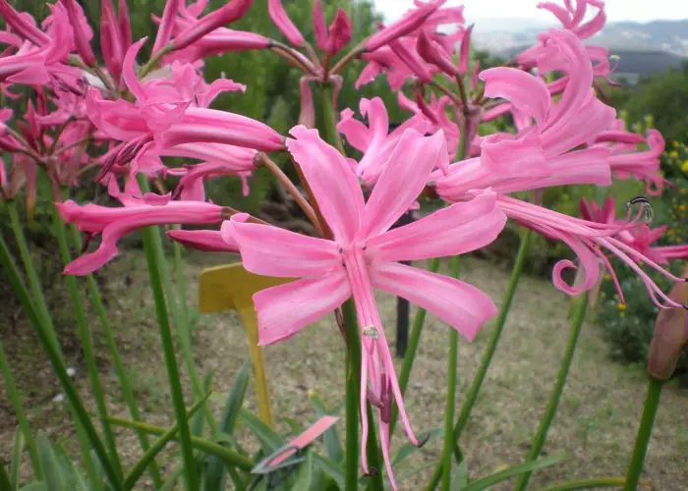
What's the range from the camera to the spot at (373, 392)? Looks like 11.2 inches.
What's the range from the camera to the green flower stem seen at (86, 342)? Looks like 18.0 inches.
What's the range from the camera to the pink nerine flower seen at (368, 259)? Looks like 11.5 inches.
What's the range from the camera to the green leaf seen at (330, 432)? Looks like 20.5 inches.
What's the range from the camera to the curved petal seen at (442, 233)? Looks like 11.3 inches.
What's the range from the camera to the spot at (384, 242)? Looks like 11.4 inches.
